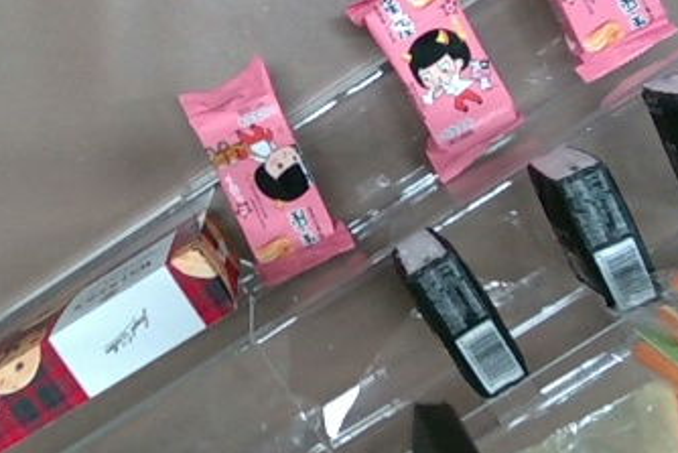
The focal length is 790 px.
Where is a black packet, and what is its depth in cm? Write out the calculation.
Location: (593, 234)
Edges: (556, 150), (634, 306)
Size in the image = √((634 - 556)² + (306 - 150)²) = 174 px
True size ≈ 8.1 cm
Distance = focal length × true size / size in the image = 790 × 8.1 / 174 = 36.8 cm
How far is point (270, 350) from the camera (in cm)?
51.3
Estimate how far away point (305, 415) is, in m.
0.516
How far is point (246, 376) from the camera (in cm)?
51.5
